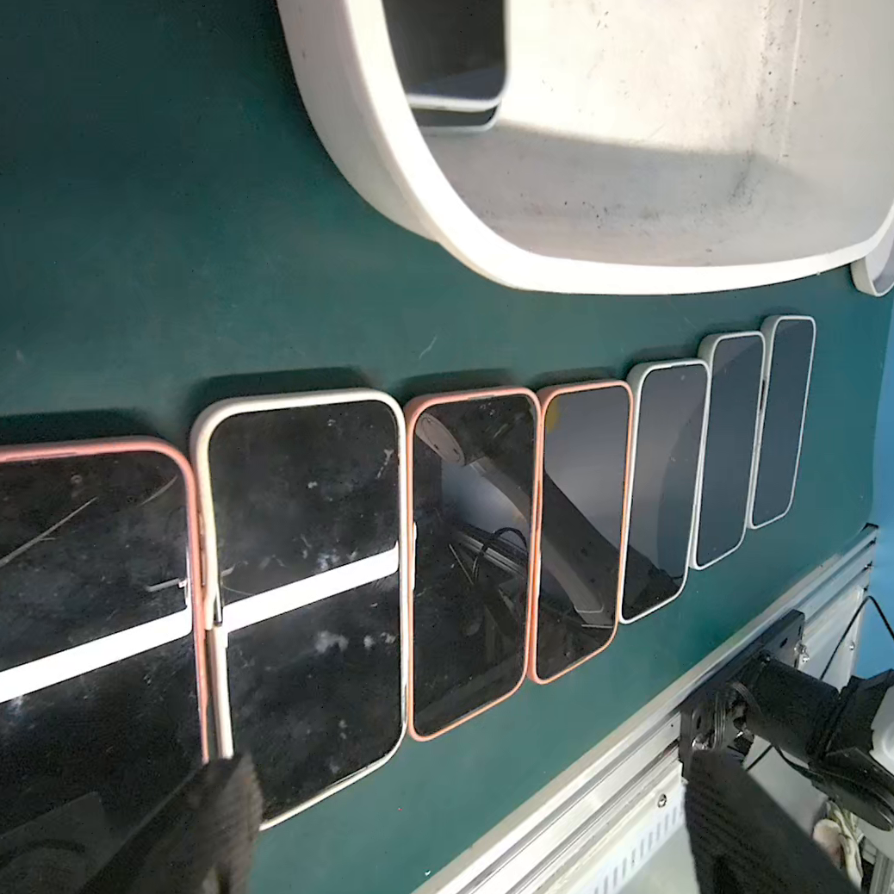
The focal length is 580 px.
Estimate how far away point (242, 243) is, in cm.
18.4
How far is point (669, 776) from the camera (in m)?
0.442
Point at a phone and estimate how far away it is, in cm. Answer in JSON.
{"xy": [298, 462], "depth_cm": 20.3}
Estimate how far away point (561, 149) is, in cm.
26.0
